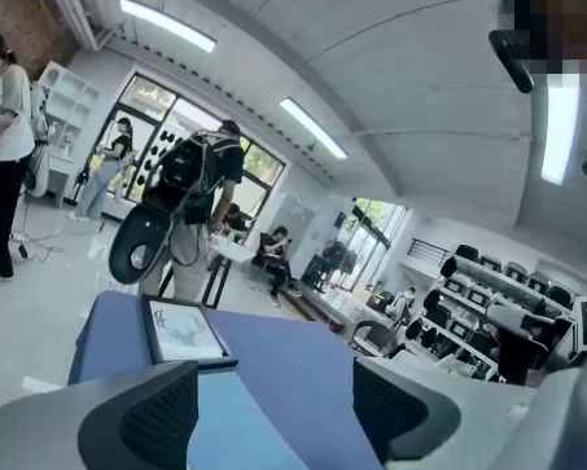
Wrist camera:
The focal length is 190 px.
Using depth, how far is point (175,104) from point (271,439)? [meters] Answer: ~4.507 m.
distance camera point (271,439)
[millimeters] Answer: ~197 mm.
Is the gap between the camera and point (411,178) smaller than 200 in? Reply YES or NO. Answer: YES.
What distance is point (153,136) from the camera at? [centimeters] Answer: ~298.5 cm.
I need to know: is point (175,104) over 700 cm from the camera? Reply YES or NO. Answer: NO.
